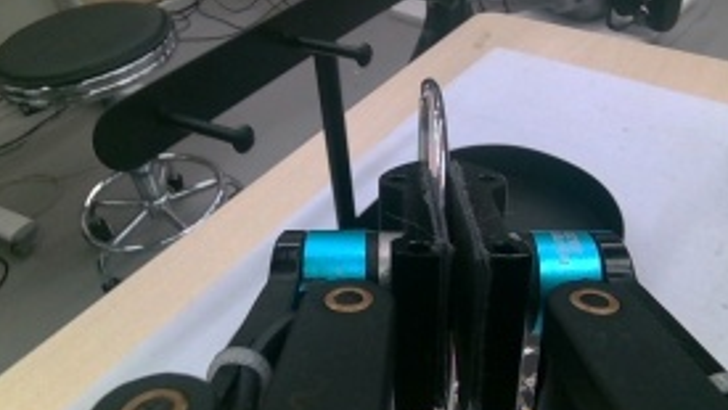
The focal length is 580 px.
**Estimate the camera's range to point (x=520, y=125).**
48.8 centimetres

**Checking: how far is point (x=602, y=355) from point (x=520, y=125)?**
44.7 centimetres

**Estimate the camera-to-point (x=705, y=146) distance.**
43.9 centimetres

